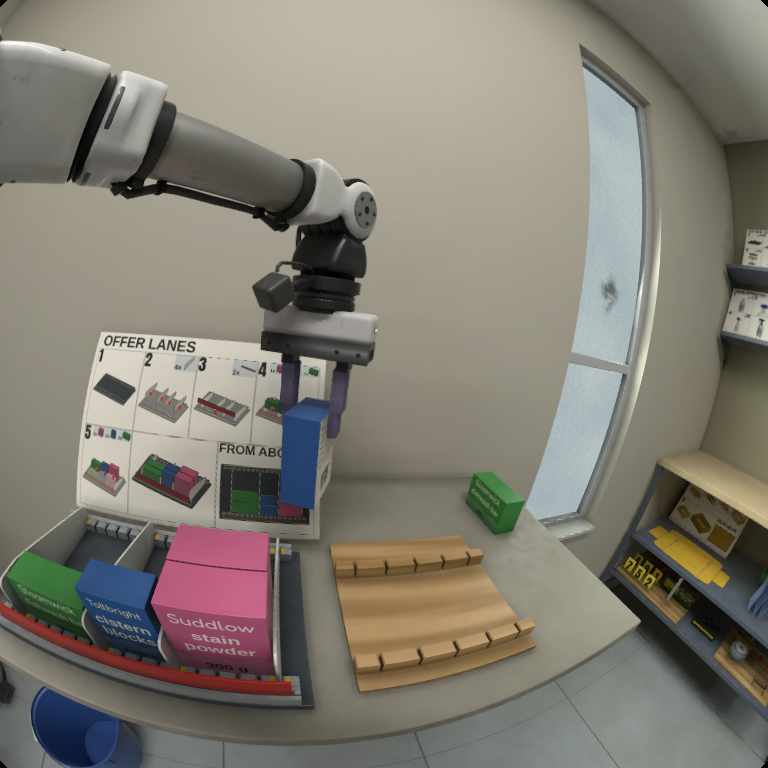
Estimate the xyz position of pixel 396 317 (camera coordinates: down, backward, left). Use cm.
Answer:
(-12.3, -59.2, -2.3)

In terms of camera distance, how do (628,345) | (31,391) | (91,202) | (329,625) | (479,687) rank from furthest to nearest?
(628,345) > (31,391) > (91,202) > (329,625) > (479,687)

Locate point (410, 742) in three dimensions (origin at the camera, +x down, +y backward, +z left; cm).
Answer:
(112.3, -56.2, -8.3)

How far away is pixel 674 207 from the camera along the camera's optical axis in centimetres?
71.3

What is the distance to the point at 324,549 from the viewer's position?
0.430 m

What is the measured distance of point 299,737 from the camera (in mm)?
155

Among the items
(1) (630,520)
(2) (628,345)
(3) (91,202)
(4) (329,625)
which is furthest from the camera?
(1) (630,520)

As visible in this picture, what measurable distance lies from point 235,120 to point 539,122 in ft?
2.230

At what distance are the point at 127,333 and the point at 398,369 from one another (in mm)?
507

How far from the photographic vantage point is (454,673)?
241 millimetres

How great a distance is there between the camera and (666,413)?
937 millimetres

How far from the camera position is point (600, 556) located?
1.079 meters

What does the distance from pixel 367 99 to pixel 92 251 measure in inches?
23.96

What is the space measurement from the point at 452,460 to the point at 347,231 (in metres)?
0.564

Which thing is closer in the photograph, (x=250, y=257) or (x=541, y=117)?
(x=250, y=257)

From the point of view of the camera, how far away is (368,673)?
23.5 cm

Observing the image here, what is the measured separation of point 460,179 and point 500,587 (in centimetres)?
72.1

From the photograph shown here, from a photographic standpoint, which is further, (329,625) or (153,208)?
(153,208)

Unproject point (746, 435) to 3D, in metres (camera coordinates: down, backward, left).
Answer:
(0.260, -0.874, -1.827)

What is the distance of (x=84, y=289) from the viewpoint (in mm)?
421

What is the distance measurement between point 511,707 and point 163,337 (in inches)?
58.93

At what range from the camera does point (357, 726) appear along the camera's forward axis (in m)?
0.177

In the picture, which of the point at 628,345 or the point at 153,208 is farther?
the point at 628,345
